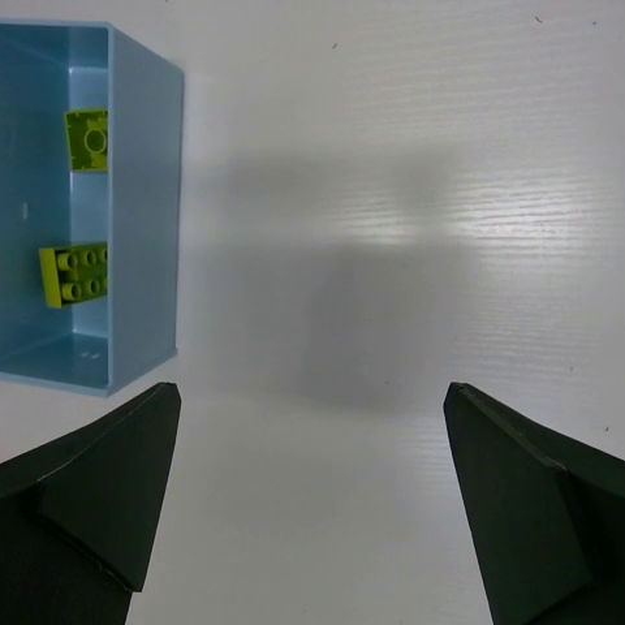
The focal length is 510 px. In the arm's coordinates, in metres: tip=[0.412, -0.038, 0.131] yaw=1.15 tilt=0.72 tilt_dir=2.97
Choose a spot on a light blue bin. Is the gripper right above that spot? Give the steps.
Light blue bin: pixel (31, 72)
Going straight down, the gripper lands at: (366, 317)
Offset right in the image ≈ -0.171 m
Offset up in the image ≈ 0.130 m
Image right, in the arm's axes = (cos(yaw), sin(yaw)) = (cos(1.15), sin(1.15)) = (0.408, 0.913)
Image up, in the arm's axes = (-sin(yaw), cos(yaw)) = (-0.913, 0.408)
Move = offset right × image right + offset up × image up = -0.171 × (0.408, 0.913) + 0.130 × (-0.913, 0.408) = (-0.188, -0.103) m
Goal = tip + move = (0.412, -0.038) + (-0.188, -0.103) = (0.224, -0.141) m
Length of the move = √((-0.188)² + (-0.103)²) = 0.214 m
Lined up (within 0.02 m)? 0.214 ≥ 0.02, so no
